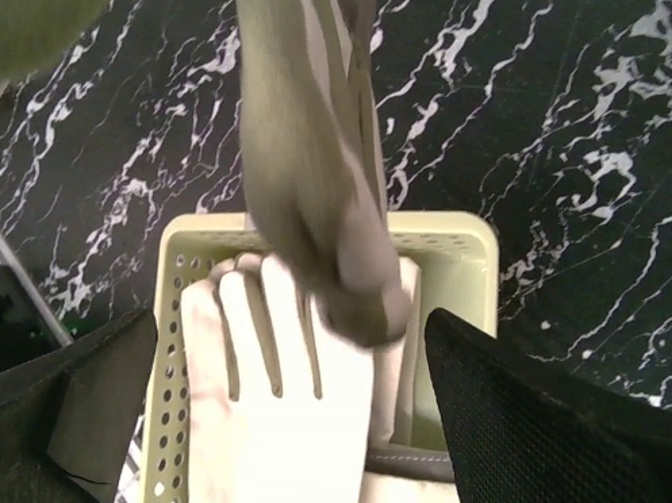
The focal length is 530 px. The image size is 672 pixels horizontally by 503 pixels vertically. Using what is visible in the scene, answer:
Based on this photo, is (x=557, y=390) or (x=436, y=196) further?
(x=436, y=196)

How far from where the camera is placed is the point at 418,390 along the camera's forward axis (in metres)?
0.337

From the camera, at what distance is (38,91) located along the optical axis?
0.535 meters

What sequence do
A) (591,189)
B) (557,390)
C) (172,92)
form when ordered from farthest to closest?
1. (172,92)
2. (591,189)
3. (557,390)

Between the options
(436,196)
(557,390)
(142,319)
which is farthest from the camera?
(436,196)

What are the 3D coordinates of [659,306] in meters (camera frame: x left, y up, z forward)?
(-0.178, -0.030, 0.303)

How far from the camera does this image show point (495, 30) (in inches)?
13.99

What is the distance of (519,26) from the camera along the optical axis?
0.349 metres

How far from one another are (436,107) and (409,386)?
186mm

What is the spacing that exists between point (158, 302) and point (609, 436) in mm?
307

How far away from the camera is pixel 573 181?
12.87 inches

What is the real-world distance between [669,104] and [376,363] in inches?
8.77

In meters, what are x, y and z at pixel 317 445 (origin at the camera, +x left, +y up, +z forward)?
(0.012, -0.116, 0.315)

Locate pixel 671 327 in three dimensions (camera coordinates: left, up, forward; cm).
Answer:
(-18.3, -4.2, 30.0)

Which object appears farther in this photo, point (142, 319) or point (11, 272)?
point (11, 272)

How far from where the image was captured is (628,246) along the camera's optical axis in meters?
0.312

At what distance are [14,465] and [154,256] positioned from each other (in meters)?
0.393

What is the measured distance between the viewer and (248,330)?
0.331 meters

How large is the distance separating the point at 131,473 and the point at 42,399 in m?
0.401

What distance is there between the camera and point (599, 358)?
0.311 m

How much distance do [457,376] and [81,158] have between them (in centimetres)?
47.9

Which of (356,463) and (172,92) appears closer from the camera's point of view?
(356,463)

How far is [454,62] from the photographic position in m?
0.363
